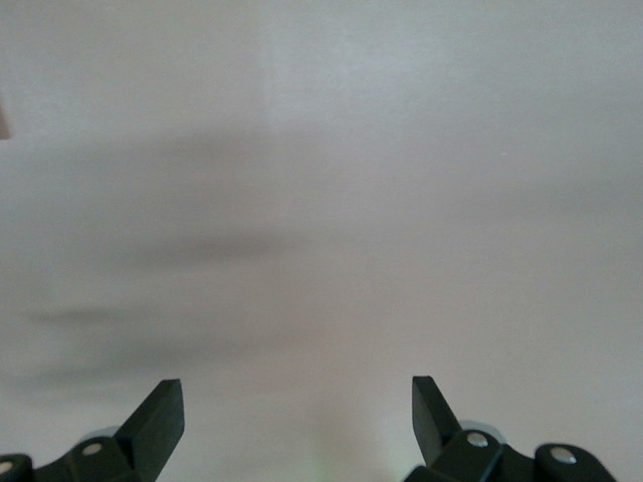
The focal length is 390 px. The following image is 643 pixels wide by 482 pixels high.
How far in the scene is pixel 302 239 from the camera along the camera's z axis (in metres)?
0.47

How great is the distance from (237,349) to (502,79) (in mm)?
457

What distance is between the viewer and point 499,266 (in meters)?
0.51

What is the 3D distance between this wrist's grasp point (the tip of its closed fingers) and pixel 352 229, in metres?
0.32

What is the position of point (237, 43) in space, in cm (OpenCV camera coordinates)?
(-8.8, -20.2, 39.2)

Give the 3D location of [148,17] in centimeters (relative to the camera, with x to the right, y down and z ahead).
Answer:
(-17.3, -22.1, 37.8)

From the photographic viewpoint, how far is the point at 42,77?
0.39 m

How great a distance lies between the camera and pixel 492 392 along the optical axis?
1.897 ft

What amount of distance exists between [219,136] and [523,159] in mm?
354

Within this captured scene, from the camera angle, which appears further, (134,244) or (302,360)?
(302,360)

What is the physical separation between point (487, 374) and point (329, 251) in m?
0.31

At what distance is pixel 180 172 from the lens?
0.43 metres

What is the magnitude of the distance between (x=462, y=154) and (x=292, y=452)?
19.18 inches

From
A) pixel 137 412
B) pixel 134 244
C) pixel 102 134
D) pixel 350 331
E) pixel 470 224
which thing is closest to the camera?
pixel 137 412

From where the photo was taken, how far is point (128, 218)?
44.2 cm

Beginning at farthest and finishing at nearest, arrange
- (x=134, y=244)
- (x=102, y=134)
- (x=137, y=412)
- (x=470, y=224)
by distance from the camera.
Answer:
1. (x=470, y=224)
2. (x=134, y=244)
3. (x=102, y=134)
4. (x=137, y=412)

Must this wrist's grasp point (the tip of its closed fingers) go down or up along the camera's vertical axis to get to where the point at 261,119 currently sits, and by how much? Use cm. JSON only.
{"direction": "up", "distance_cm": 19.2}

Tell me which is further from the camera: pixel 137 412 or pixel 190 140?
pixel 190 140

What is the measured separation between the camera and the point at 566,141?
0.46 meters

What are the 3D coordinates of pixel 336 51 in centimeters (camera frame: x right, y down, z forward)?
(1.2, -19.9, 40.3)

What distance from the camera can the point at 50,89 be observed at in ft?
1.28

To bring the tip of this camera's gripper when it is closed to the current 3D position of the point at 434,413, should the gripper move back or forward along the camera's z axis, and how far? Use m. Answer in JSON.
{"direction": "back", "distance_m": 0.044}

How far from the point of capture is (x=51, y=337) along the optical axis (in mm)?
484

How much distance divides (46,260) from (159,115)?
0.22 m

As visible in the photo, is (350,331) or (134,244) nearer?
(134,244)

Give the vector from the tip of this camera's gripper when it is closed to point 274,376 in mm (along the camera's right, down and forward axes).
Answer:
(-57, 124, 369)

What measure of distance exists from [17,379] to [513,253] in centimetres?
66.3
